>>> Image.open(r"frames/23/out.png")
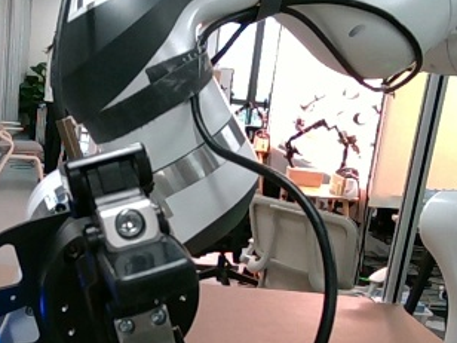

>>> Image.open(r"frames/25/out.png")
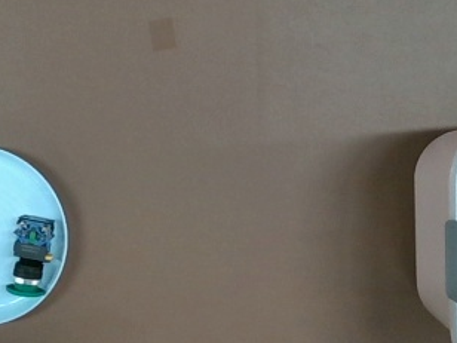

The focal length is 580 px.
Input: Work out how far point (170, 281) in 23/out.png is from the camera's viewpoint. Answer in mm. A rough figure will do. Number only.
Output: 228
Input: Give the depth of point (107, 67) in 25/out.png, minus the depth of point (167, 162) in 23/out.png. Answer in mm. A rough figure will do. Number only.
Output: 208
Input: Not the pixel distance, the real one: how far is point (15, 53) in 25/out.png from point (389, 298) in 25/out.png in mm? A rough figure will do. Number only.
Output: 458
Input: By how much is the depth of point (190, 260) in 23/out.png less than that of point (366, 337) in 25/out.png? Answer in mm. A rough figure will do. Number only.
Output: 386
